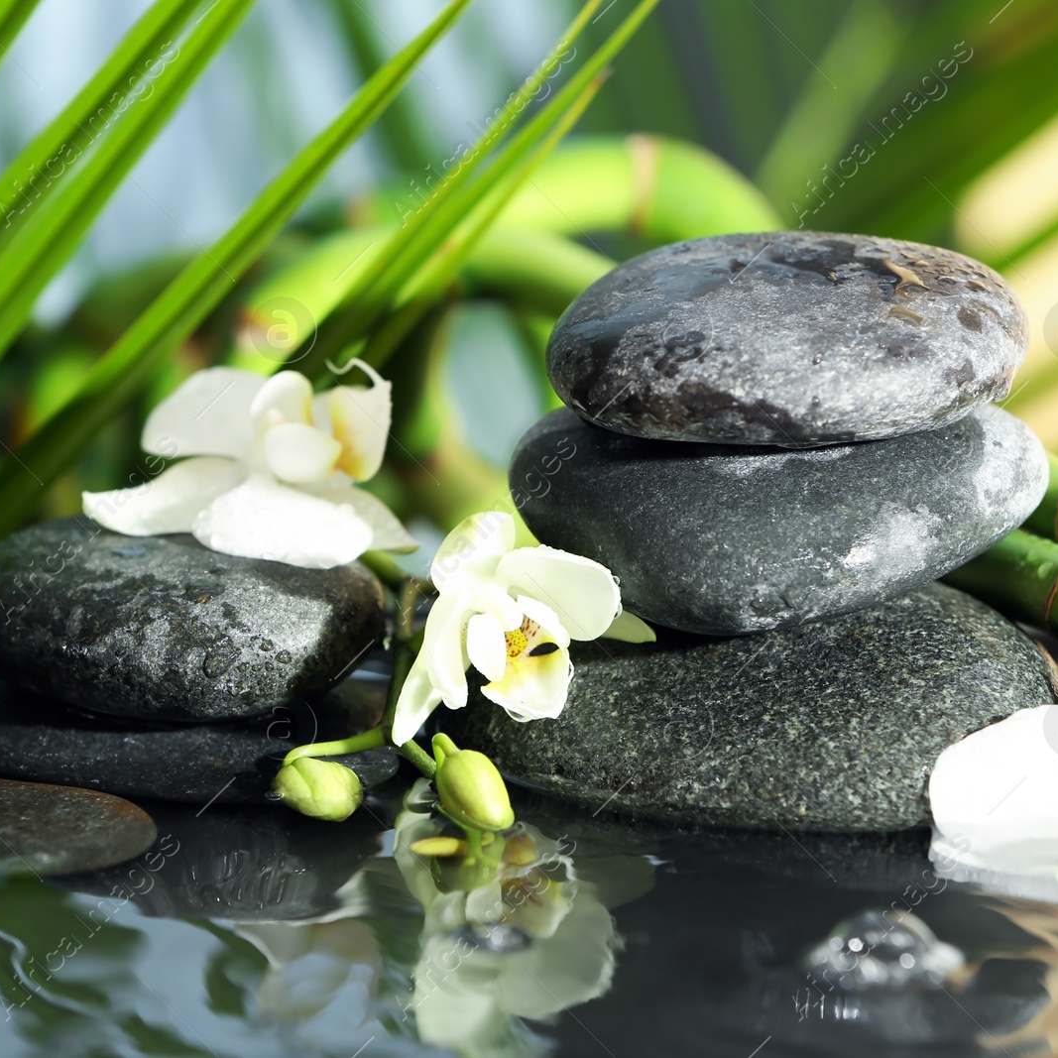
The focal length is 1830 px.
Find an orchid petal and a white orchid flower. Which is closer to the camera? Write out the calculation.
Orchid petal: at (1031, 780), depth ≈ 29.6 cm
White orchid flower: at (265, 468), depth ≈ 35.0 cm
Comparison: 29.6 < 35.0
Closer: orchid petal
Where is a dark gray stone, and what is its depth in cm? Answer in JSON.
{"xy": [779, 717], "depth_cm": 30.5}
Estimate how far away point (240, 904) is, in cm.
27.1
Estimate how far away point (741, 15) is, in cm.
51.1
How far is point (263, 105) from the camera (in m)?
0.474
